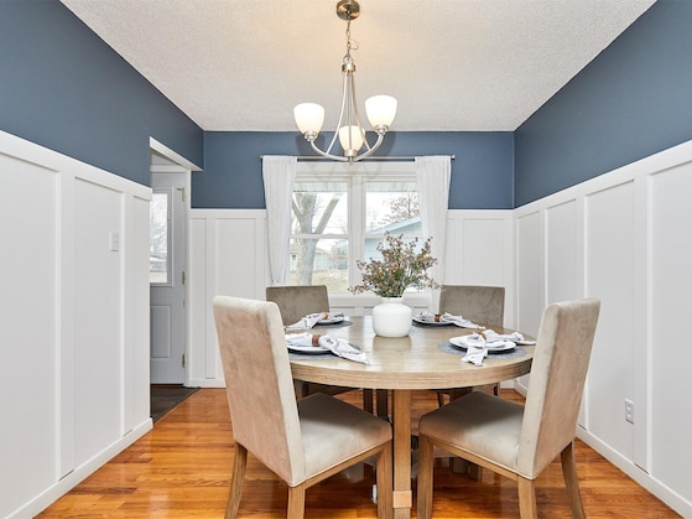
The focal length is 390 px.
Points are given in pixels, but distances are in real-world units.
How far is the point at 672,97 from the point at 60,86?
115 inches

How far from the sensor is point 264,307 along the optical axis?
125 cm

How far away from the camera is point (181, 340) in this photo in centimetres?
357

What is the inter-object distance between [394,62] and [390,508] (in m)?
2.35

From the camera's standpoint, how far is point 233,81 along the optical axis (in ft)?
8.60

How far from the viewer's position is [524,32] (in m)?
2.07

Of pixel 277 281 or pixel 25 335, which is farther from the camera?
pixel 277 281

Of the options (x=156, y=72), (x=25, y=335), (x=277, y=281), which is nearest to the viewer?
(x=25, y=335)

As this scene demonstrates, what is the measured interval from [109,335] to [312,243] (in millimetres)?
1883

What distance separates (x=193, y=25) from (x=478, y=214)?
2719 mm

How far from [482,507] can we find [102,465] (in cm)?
202

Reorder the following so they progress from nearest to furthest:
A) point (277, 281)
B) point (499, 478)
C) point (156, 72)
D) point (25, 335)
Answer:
point (25, 335)
point (499, 478)
point (156, 72)
point (277, 281)

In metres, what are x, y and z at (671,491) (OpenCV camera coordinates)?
(1.48, 1.05, 1.75)

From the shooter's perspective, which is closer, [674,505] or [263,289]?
[674,505]

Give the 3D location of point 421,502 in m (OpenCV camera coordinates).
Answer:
(0.31, 1.00, 1.59)

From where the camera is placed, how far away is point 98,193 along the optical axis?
2.13m

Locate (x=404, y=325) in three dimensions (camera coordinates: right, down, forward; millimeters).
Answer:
(284, 321, 1883)

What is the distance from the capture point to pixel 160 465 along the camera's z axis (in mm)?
2167

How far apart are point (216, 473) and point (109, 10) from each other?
2435 millimetres

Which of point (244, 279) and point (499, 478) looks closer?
point (499, 478)

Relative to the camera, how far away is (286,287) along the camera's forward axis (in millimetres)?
2749

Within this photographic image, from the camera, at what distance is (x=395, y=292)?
1.90 m

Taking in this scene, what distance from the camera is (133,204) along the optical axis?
245 centimetres
